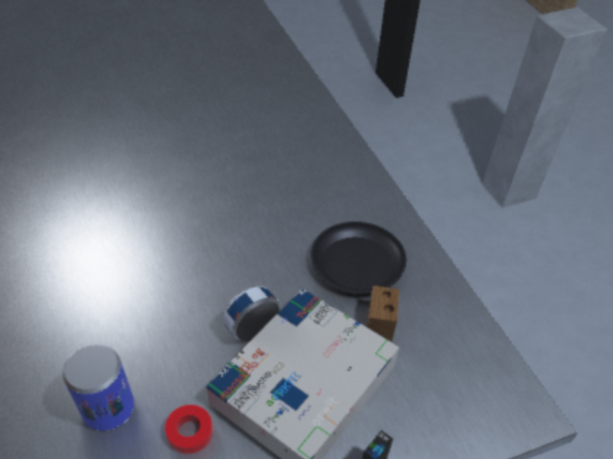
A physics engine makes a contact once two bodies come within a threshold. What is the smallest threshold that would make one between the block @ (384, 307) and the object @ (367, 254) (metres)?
0.012
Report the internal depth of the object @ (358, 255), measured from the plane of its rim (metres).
0.017
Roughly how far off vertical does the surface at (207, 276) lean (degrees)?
90
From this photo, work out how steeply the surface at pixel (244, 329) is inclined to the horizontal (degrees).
89
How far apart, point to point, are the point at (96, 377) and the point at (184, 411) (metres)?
0.136
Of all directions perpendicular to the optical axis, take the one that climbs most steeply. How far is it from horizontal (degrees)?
44
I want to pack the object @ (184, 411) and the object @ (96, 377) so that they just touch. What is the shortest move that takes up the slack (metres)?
0.056
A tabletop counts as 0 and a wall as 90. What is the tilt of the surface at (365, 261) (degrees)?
0
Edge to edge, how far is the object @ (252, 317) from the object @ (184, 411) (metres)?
0.116
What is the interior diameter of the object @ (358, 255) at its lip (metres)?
0.151
